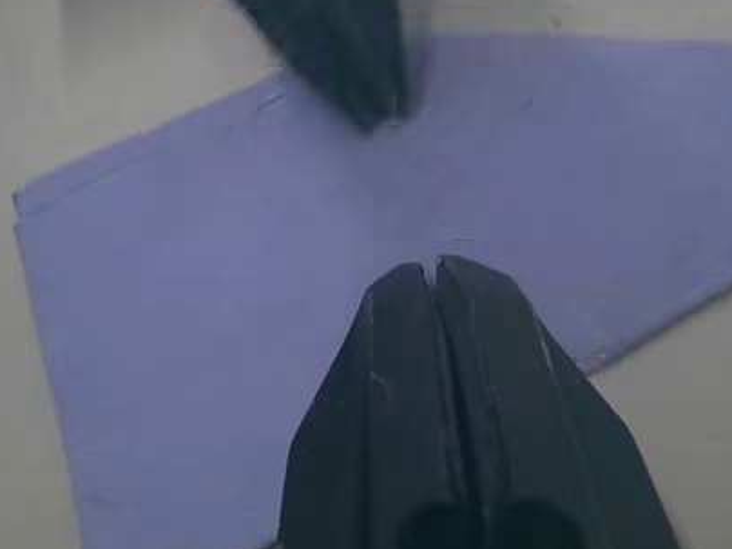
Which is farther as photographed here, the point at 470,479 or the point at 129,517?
the point at 129,517

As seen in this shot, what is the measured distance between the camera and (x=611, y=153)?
0.10 m

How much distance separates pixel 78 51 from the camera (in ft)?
0.45

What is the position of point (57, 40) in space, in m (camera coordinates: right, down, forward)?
(-0.063, -0.048, 0.142)

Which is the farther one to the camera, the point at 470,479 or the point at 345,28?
the point at 345,28

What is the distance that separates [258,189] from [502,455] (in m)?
0.06

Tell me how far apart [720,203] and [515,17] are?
4.7 centimetres

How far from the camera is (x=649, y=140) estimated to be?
0.332ft

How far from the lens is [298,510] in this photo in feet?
0.21

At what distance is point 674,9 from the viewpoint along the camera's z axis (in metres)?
0.11

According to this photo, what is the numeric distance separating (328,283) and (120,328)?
31 millimetres

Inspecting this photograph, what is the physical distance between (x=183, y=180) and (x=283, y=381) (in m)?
0.04

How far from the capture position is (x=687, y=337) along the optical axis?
89mm

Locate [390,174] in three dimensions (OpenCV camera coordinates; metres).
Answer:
(0.004, -0.015, 0.107)

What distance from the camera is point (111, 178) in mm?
119

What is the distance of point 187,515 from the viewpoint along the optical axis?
0.287 ft

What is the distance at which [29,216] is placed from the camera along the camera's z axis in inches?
4.79

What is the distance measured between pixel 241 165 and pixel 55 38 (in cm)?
6.1

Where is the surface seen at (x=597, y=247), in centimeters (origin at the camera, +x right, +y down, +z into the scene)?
(3.1, -0.4, 9.6)

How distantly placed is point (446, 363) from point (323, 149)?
4.8 centimetres

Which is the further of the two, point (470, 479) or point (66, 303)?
point (66, 303)
